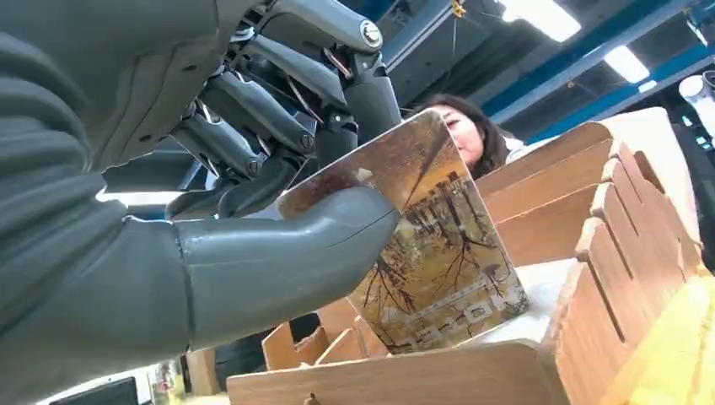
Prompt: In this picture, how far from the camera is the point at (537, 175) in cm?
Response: approximately 19.3 cm

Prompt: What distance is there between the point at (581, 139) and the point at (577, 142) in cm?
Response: approximately 0.2 cm

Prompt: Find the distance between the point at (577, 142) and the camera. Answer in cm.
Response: approximately 18.1 cm

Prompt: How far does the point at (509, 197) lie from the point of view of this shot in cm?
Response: approximately 20.4 cm

